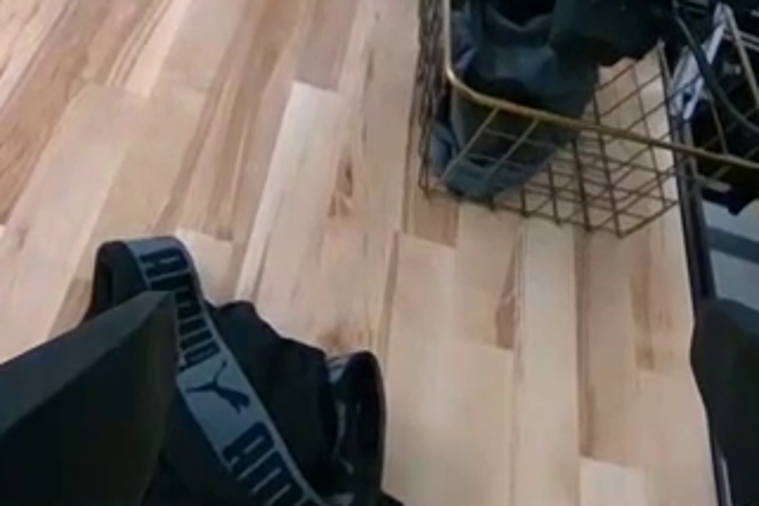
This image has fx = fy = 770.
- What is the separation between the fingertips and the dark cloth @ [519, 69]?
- 389 millimeters
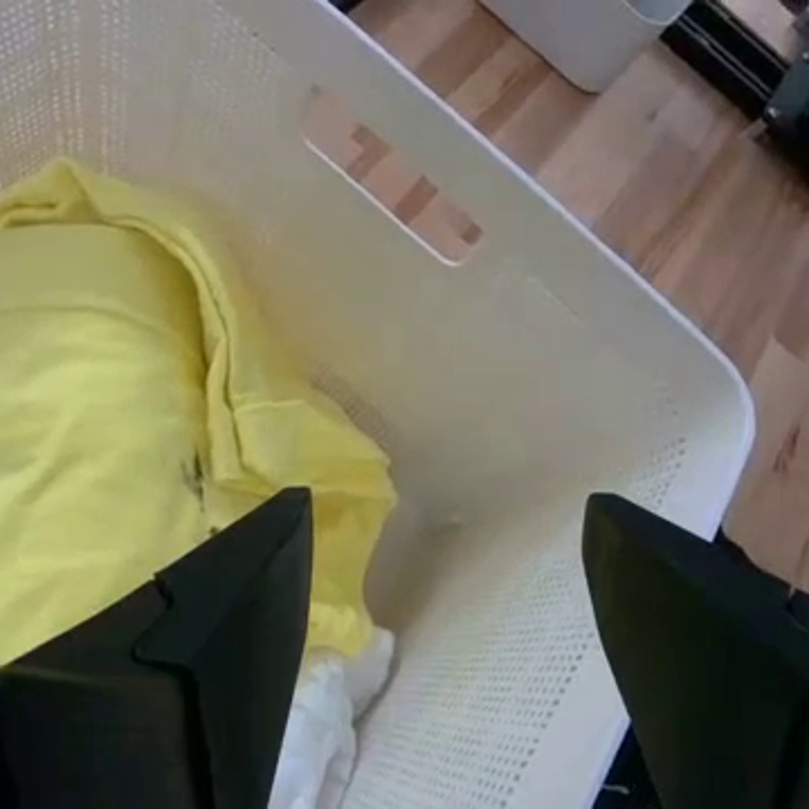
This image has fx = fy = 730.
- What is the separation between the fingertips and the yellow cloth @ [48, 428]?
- 166 millimeters
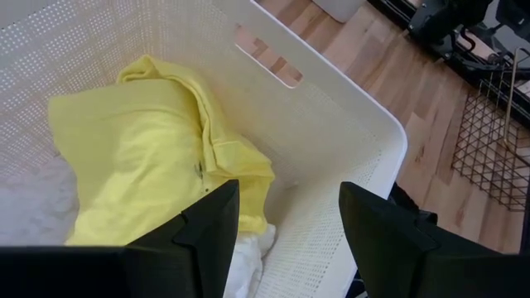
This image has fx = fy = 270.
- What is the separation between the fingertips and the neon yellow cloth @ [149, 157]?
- 161 millimeters
